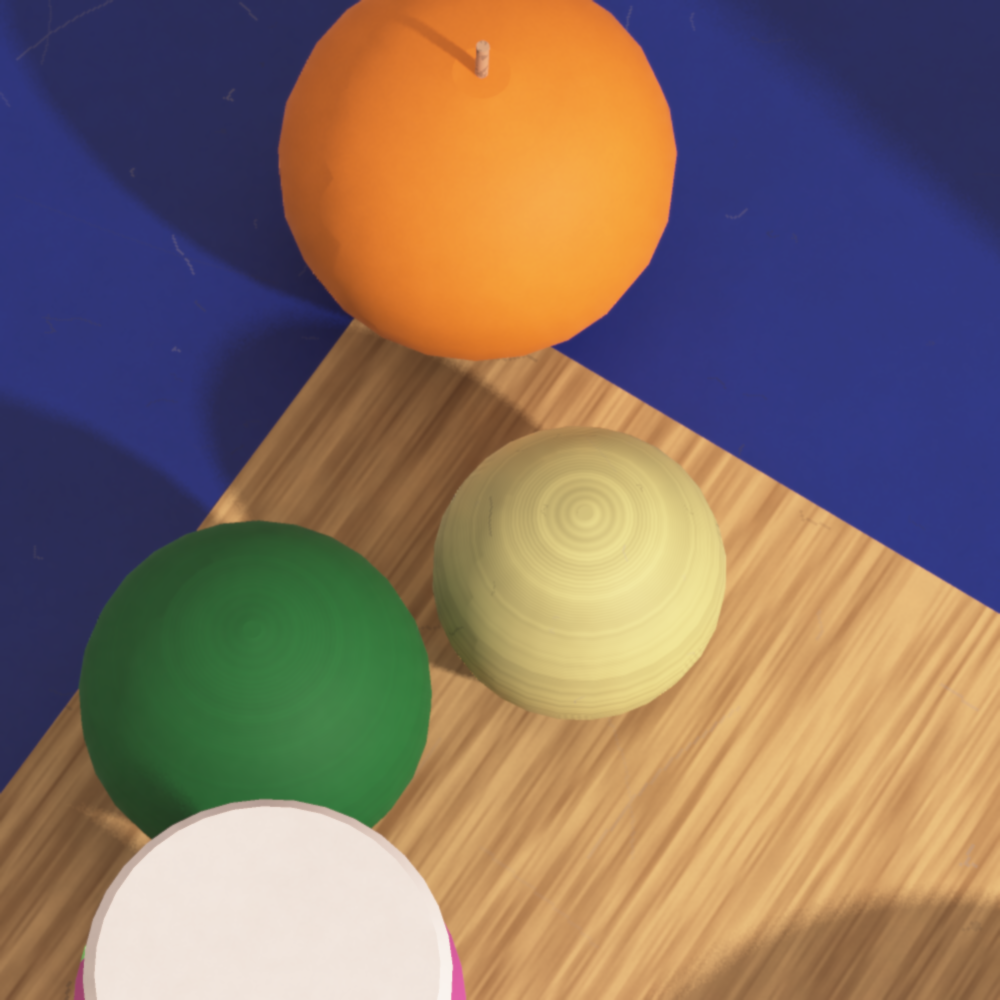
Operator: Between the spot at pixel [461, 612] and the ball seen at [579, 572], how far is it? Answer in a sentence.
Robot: They're about 27mm apart.
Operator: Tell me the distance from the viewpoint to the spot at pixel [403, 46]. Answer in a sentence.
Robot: Its depth is about 897mm.
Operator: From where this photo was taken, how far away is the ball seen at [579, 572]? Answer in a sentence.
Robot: I'd estimate 871mm.
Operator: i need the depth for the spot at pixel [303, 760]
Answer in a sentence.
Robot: The depth is 851mm.
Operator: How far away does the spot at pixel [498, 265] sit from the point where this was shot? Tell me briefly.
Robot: About 894mm from the camera.
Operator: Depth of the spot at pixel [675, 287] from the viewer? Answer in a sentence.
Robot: Its depth is about 957mm.
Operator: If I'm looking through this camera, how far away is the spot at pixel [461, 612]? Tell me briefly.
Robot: Estimated at 883mm.
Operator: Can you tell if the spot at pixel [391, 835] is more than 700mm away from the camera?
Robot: Yes
